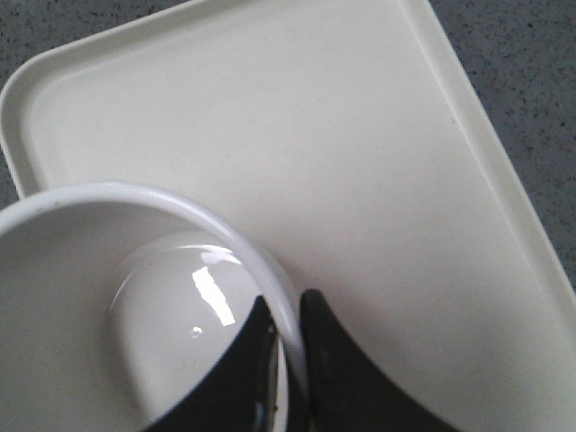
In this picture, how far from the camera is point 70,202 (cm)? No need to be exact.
11 cm

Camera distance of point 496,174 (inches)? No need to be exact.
9 in

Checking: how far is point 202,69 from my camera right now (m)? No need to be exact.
0.23 m

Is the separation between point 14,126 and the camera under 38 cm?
yep

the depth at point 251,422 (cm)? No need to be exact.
6 cm

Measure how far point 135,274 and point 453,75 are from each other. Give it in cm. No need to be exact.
18 cm

